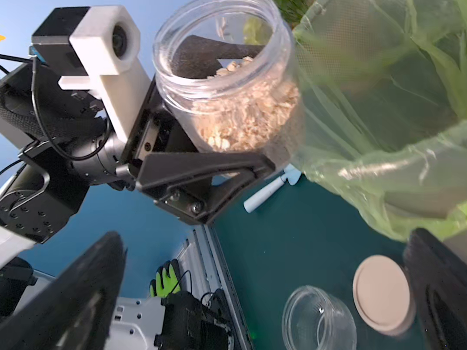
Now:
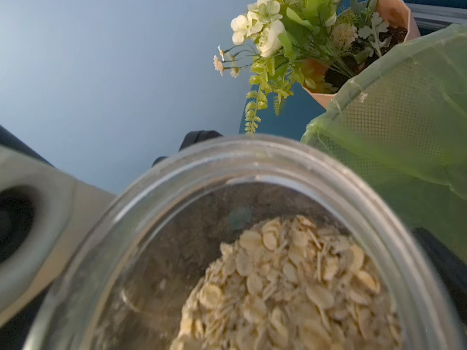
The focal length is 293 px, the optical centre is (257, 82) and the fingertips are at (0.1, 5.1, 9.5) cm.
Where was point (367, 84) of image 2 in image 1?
[325, 3]
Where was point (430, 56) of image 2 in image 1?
out of view
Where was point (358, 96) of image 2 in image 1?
[320, 12]
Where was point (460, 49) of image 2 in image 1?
out of view
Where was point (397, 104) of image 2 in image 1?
[348, 18]
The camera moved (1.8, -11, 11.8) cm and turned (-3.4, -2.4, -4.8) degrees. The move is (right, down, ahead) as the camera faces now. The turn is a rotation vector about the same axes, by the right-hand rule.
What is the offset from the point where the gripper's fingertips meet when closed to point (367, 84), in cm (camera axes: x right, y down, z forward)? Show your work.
In image 1: (325, 3)
Lens distortion: small, but non-square pixels can throw off triangulation
Estimated depth ≈ 24.9 cm
Right of the camera = (x − centre x) × depth / focal length = (367 − 257) × 24.9 / 293 = 9.3 cm
Down from the camera = (y − centre y) × depth / focal length = (84 − 82) × 24.9 / 293 = 0.2 cm
Offset = (right, down, depth) − fingertips = (9.3, 0.2, 24.9) − (0.1, 5.1, 9.5) = (9.2, -4.9, 15.4) cm
Between the fingers? no
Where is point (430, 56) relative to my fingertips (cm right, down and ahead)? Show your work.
In image 1: out of view, so can't triangulate
Estimated depth ≈ 23.0 cm
Right of the camera = (x − centre x) × depth / focal length = (430 − 257) × 23.0 / 293 = 13.6 cm
Down from the camera = (y − centre y) × depth / focal length = (56 − 82) × 23.0 / 293 = -2.0 cm
Offset = (right, down, depth) − fingertips = (13.6, -2.0, 23.0) − (0.1, 5.1, 9.5) = (13.5, -7.1, 13.5) cm
Between the fingers? no
